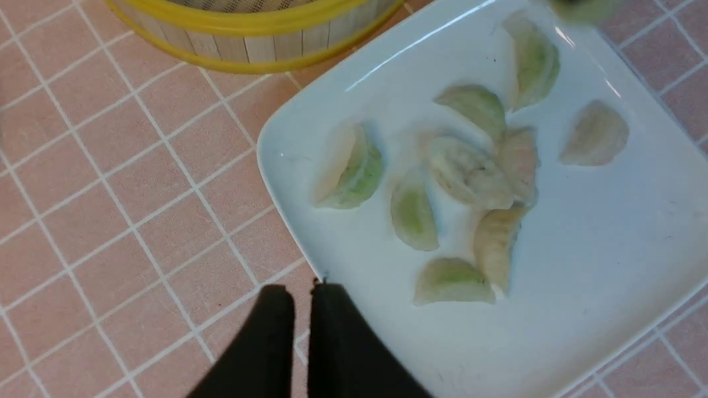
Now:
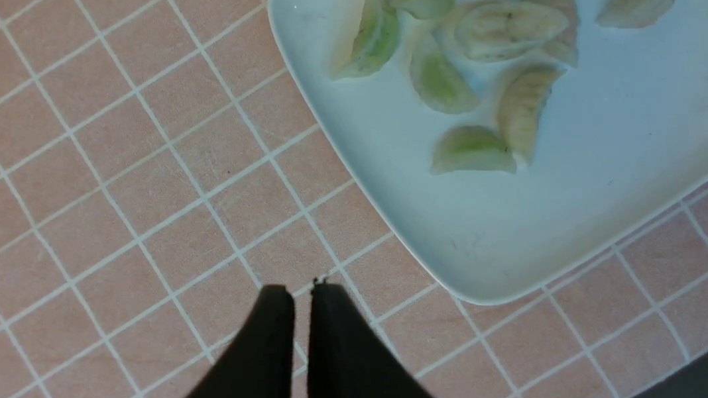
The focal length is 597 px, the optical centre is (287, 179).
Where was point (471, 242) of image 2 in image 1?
[457, 373]
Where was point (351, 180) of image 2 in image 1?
hidden
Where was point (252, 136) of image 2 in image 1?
[243, 269]
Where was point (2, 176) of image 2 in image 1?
[1, 313]
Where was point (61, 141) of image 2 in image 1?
[59, 278]
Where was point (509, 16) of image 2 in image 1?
[477, 157]
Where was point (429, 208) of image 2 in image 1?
[414, 339]
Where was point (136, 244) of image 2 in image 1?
[127, 380]
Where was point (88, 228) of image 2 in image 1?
[81, 365]
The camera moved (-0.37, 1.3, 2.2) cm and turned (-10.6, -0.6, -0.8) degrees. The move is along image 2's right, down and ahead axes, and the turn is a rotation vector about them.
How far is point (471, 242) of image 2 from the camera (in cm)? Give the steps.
Same point in image 1: (457, 373)
Lens distortion: small
With the camera's turn undone = (457, 373) rotated by (10.6, 0.6, 0.8) degrees = (455, 259)
Shift in y = 259 - 242 = 17 px
Pixels from centre = 259 - 179 = 80 px
Depth = (focal length · move down - pixels from centre · move ahead) / shift = (597 · 1.3 - 80 · 2.2) / 17 = (776.1 - 176) / 17 = 600.1 / 17 = 35.3 cm
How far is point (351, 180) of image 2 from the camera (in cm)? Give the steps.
Same point in image 1: hidden, so can't triangulate
Depth ≈ 35.8 cm
